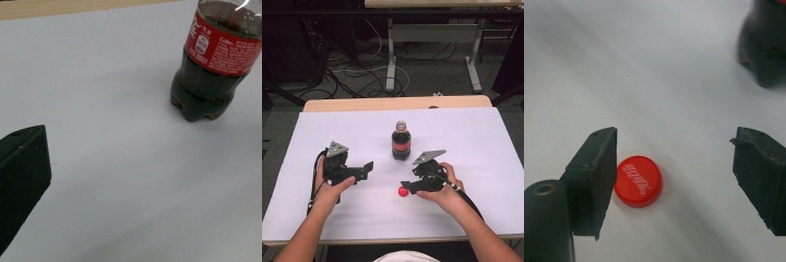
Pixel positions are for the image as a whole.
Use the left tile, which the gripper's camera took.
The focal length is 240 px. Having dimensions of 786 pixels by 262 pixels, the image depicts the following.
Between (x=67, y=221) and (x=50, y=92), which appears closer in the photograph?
(x=67, y=221)

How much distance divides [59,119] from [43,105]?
0.078 ft

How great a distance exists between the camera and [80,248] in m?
0.157

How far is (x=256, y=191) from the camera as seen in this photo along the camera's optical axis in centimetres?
19.6

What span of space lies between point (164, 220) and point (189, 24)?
12.19 inches

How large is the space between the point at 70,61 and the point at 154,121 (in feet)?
0.402

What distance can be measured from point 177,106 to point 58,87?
0.406 feet

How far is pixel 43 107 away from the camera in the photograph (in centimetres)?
22.7

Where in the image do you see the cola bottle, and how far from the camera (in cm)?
[216,60], 17.9 cm

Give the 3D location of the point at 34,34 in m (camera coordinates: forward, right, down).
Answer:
(0.298, -0.118, -0.118)

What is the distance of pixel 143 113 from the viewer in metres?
0.237

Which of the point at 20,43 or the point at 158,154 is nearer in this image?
the point at 158,154

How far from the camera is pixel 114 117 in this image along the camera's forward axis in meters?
0.230

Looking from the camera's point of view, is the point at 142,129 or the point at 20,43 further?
the point at 20,43

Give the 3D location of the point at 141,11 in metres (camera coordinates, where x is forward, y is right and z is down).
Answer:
(0.372, 0.017, -0.188)

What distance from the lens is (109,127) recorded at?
221mm

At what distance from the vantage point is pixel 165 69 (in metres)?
0.286

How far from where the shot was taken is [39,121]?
216mm
